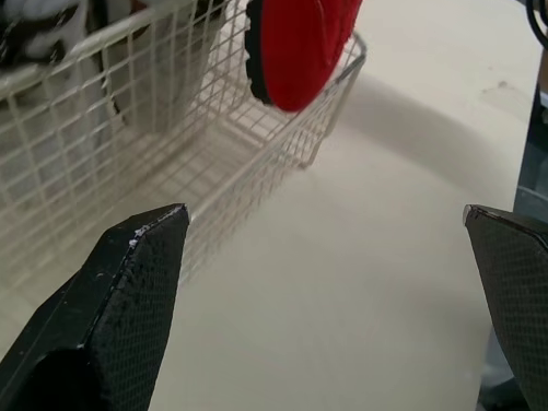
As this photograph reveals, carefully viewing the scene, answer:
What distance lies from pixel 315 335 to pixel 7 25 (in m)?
0.215

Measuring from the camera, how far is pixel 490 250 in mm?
91

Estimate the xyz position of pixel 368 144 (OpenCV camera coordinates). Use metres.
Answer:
(0.082, -0.053, 0.368)

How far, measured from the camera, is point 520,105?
462mm

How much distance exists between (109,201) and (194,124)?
9.3 centimetres

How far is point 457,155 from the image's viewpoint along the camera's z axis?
0.388 meters

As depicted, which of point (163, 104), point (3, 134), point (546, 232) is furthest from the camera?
point (163, 104)

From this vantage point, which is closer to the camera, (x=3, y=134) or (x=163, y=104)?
(x=3, y=134)

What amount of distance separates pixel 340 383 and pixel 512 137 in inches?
12.66

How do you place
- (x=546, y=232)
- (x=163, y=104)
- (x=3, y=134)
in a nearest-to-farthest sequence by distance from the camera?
(x=546, y=232)
(x=3, y=134)
(x=163, y=104)

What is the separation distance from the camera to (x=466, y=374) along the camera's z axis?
0.268 metres

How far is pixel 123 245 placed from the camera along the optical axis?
2.87 inches

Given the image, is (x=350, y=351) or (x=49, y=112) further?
(x=350, y=351)

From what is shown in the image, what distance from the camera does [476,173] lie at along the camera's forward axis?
0.380 m

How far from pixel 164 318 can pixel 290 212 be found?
22.6 centimetres

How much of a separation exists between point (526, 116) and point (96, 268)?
0.503 meters

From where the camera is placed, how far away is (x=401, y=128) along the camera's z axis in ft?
1.285

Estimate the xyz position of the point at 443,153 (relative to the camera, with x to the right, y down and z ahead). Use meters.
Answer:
(0.155, -0.048, 0.385)

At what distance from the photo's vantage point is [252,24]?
175 millimetres

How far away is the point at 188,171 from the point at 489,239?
0.805 ft

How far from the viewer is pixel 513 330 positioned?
0.081 metres

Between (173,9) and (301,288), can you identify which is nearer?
(173,9)

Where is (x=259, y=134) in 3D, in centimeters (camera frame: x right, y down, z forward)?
(-1.1, -5.6, 34.1)
